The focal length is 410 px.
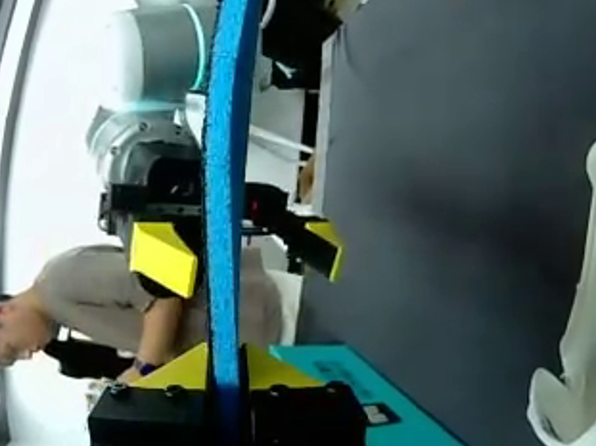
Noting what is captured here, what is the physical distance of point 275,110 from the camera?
3104 mm

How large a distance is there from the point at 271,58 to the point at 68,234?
2017 millimetres

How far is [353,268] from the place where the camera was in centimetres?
72.5

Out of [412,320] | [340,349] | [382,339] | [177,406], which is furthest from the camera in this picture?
[340,349]

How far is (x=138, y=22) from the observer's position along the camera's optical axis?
1.100 feet

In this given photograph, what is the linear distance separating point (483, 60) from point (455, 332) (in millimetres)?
313

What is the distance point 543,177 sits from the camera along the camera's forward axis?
334 mm

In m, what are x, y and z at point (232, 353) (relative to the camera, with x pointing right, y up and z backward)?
(-0.014, -0.031, -0.090)

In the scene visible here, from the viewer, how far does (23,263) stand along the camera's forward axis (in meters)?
2.670

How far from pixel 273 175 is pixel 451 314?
2739 mm

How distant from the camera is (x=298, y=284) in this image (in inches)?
40.72

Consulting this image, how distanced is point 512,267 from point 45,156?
10.479 feet

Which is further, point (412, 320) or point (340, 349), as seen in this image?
point (340, 349)

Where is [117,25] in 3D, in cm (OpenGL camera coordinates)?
(-17.1, 19.3, -33.4)

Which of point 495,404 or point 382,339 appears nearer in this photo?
point 495,404

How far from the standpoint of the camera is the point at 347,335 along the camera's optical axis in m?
0.709

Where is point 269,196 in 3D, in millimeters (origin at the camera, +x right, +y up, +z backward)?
(-21, 19, -294)

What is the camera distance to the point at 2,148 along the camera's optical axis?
247.5 centimetres

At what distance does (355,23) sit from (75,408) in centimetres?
354.7

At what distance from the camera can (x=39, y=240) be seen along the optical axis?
2696 millimetres

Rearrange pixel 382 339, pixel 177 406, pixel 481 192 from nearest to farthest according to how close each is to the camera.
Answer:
1. pixel 177 406
2. pixel 481 192
3. pixel 382 339

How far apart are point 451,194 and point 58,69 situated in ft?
10.498

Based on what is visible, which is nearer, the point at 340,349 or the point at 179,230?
the point at 179,230
